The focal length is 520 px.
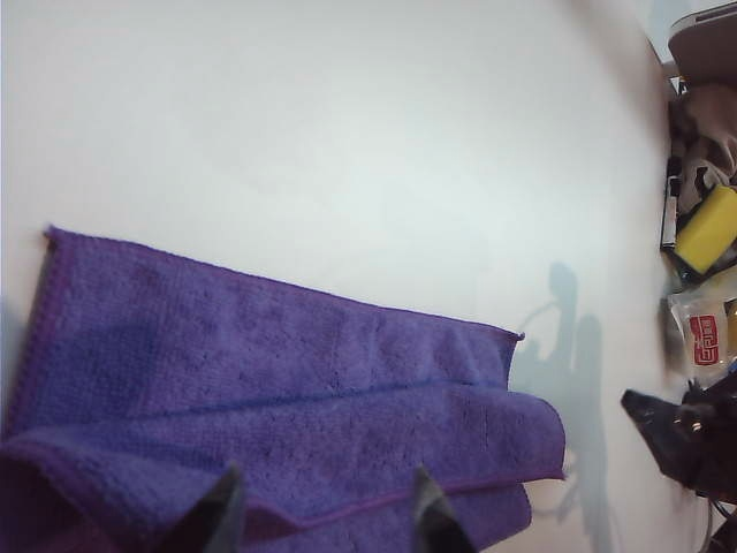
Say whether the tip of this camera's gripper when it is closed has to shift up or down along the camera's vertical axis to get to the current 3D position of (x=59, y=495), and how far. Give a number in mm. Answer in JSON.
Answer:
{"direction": "down", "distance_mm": 22}

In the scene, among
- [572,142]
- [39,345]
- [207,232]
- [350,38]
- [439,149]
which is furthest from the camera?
[572,142]

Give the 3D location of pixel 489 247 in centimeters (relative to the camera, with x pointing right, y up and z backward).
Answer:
(7.6, 2.1, -35.8)

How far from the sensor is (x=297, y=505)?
8.22 inches

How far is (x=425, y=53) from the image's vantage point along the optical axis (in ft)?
0.986

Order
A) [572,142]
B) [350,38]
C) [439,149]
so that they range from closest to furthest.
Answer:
[350,38]
[439,149]
[572,142]

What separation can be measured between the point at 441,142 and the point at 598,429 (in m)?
0.354

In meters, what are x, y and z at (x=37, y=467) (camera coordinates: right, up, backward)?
(-0.089, -0.050, -0.137)

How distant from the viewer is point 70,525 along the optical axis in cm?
14.5

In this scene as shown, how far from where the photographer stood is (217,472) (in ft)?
0.588

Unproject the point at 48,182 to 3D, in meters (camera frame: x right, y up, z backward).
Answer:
(-0.097, 0.028, -0.155)

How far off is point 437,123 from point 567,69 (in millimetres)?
223

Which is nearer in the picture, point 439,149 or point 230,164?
point 230,164

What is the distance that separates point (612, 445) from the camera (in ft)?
1.790

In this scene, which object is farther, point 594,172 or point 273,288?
point 594,172

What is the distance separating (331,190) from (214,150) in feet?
0.200

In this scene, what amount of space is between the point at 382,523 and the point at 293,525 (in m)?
0.059

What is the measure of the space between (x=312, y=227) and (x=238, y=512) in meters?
0.155

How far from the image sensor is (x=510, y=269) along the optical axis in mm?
380

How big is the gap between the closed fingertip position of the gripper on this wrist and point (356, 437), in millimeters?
146

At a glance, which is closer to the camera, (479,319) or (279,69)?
(279,69)

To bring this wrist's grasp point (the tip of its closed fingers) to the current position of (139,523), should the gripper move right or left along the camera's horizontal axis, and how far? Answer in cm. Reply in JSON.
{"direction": "left", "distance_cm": 5.1}

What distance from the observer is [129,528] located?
5.16 inches

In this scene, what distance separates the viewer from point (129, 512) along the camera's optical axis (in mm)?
131

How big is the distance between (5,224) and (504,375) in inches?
11.60

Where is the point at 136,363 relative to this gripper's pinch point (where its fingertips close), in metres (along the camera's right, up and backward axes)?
(-0.069, 0.010, -0.075)

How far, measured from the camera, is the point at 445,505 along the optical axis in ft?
0.280
